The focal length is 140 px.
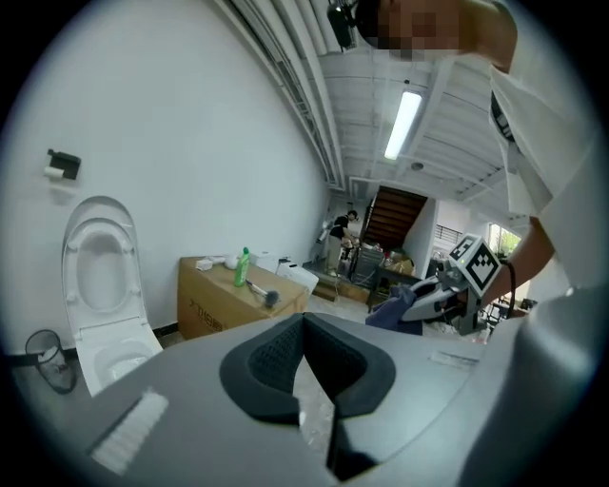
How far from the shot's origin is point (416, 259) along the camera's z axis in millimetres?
2836

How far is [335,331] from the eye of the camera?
7.3cm

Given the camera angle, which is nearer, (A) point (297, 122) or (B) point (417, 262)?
(A) point (297, 122)

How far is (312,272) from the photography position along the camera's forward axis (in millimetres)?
3168

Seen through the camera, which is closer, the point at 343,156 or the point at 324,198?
the point at 343,156

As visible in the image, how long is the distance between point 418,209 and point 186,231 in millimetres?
4414

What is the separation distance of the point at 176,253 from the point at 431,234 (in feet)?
12.89

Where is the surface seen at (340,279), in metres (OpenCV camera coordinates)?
(0.838, 0.826, 3.088)

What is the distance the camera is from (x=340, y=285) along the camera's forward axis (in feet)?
9.62

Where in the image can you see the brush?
(264, 292)

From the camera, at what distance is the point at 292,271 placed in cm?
208.1

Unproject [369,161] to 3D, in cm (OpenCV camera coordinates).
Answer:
(134.6, -162.8, 250.7)

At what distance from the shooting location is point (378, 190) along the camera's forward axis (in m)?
3.18

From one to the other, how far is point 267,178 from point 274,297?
1294mm

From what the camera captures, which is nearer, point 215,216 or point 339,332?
point 339,332

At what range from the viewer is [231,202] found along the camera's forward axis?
1.14 metres

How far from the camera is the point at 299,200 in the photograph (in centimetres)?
230.6

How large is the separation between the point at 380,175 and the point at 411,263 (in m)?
1.94
